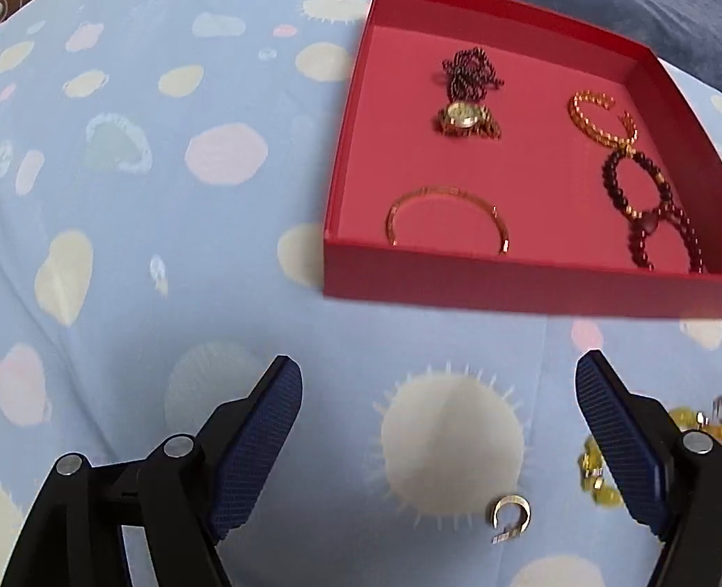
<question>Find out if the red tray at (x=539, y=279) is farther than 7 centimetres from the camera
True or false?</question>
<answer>True</answer>
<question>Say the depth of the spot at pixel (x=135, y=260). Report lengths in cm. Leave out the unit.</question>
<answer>18.7</answer>
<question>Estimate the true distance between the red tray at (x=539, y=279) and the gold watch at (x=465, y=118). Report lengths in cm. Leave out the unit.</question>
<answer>12.1</answer>
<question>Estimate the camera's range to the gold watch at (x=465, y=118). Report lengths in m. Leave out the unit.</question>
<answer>0.230</answer>
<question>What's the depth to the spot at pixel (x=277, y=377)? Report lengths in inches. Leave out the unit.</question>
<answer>4.2</answer>
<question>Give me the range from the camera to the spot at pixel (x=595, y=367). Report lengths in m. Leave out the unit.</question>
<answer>0.099</answer>
